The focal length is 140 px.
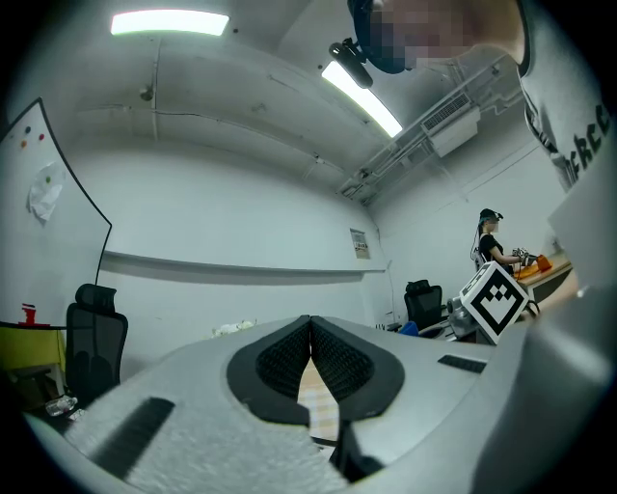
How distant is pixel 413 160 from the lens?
87.92 inches

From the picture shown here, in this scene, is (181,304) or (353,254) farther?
(353,254)

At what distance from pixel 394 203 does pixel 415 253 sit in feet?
3.514

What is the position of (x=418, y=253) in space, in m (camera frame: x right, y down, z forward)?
(1.907, 0.163, 2.146)

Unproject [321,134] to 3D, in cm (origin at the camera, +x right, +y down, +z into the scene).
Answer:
(19.5, -164.0, 186.4)

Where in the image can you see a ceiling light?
[168,22]

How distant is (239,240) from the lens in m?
1.357

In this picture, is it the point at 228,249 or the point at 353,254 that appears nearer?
the point at 228,249

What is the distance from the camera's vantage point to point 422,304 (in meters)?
1.441

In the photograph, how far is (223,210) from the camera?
1367 millimetres

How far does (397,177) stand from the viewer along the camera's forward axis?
2.514 meters

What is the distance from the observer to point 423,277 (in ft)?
6.606

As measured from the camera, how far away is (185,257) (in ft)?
3.361

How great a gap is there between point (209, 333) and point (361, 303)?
2.026 meters

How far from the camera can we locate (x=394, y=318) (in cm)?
224.9

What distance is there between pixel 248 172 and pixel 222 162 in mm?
366

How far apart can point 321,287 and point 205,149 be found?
2425 mm
